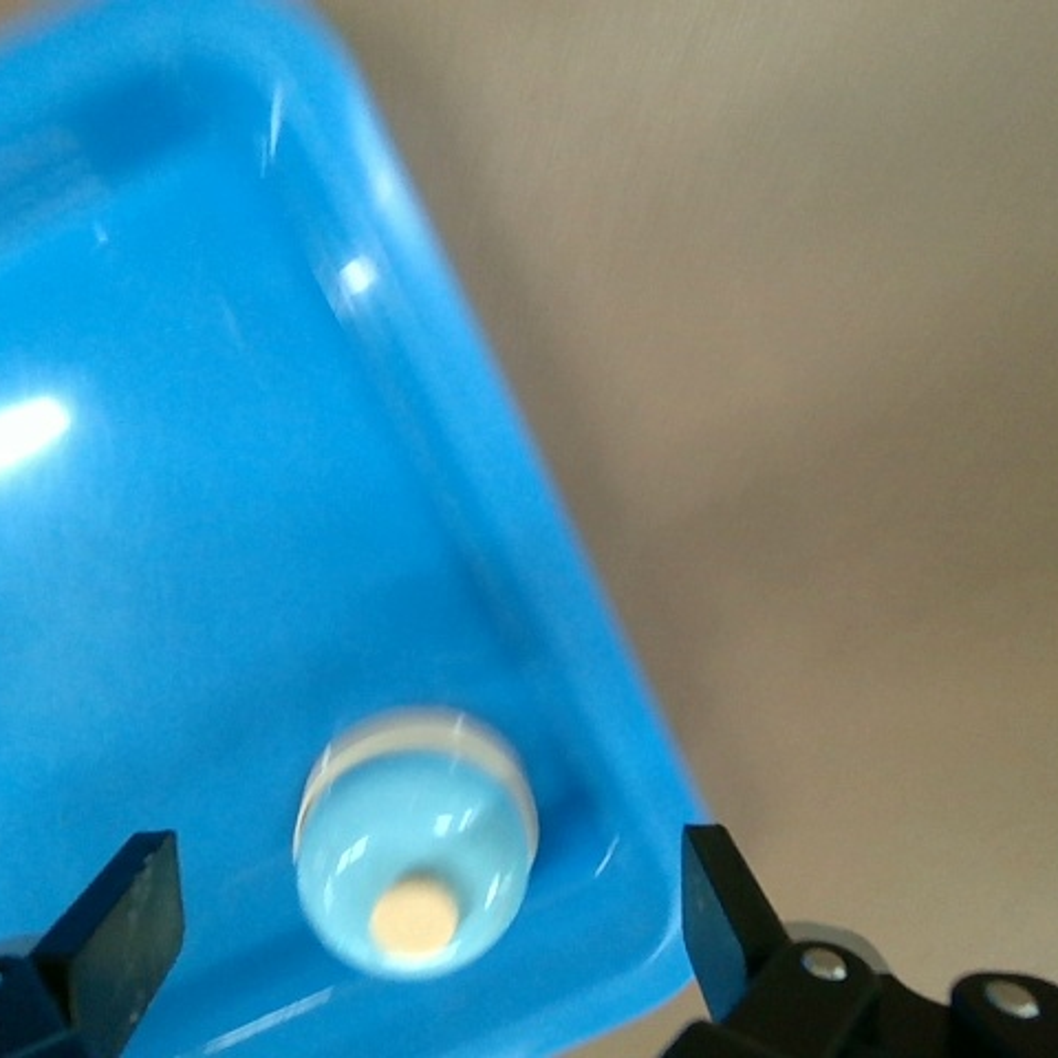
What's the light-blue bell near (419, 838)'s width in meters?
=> 0.06 m
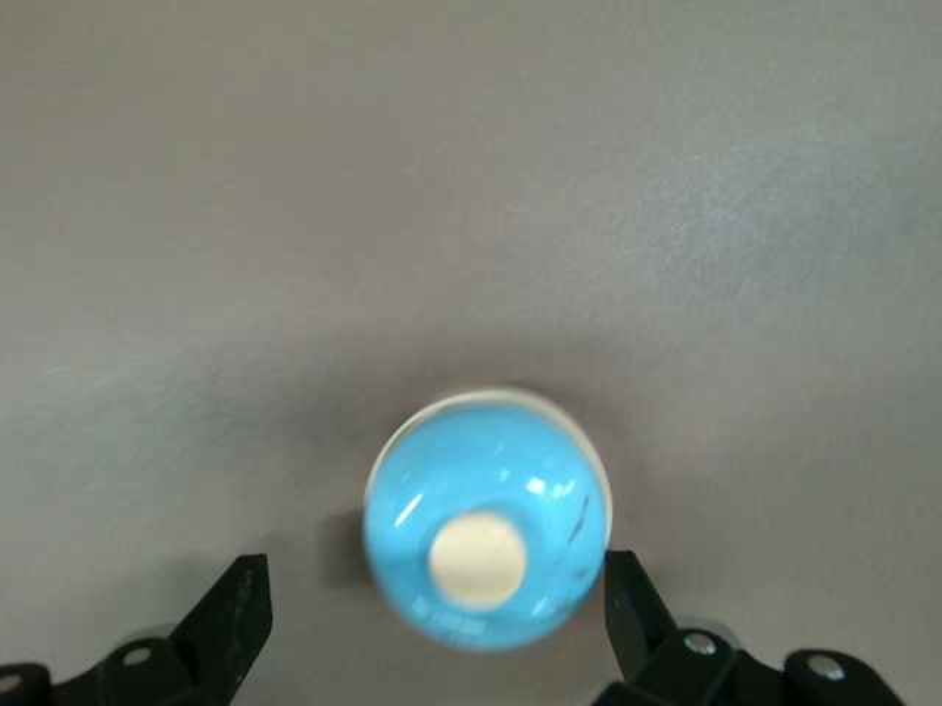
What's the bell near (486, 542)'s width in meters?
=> 0.06 m
